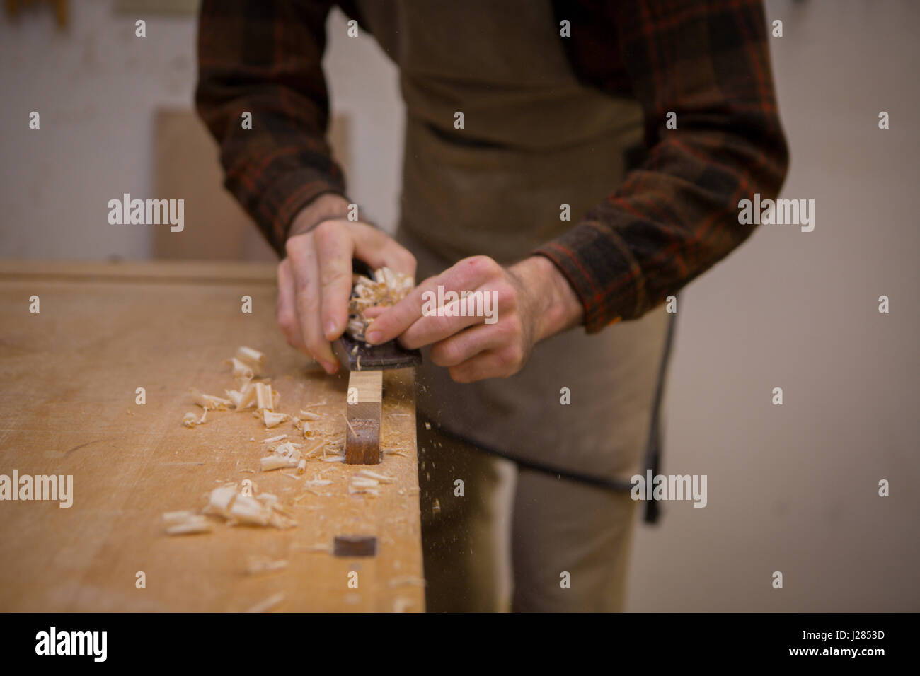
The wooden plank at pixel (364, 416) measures 3.3 cm across.
